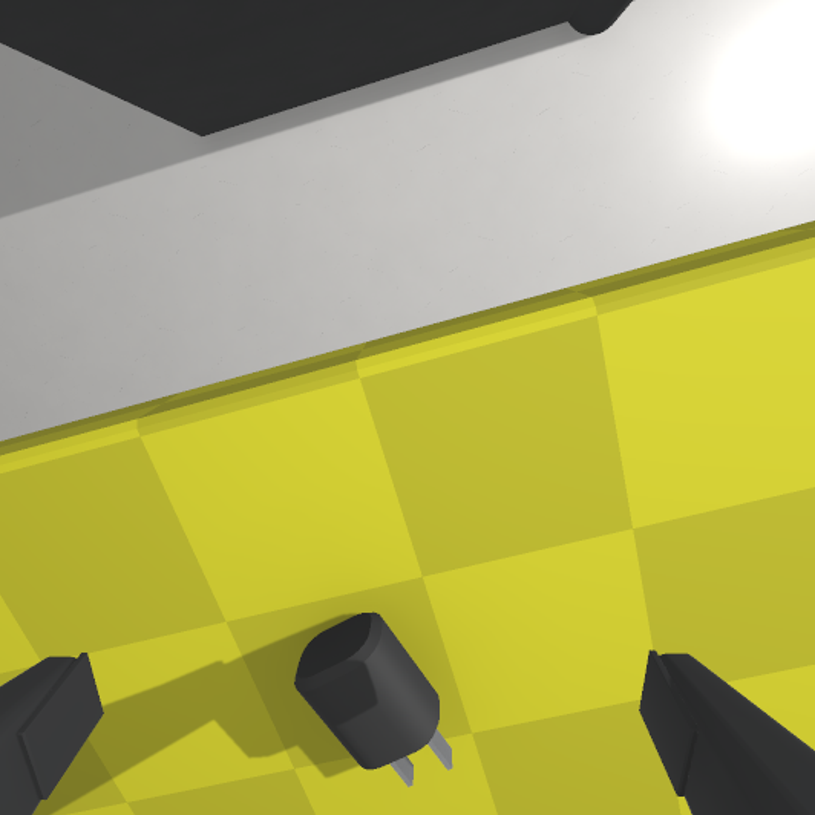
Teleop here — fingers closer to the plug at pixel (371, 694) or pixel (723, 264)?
plug at pixel (371, 694)
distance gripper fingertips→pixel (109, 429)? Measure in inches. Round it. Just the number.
4
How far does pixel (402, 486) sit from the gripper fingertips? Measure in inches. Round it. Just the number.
2
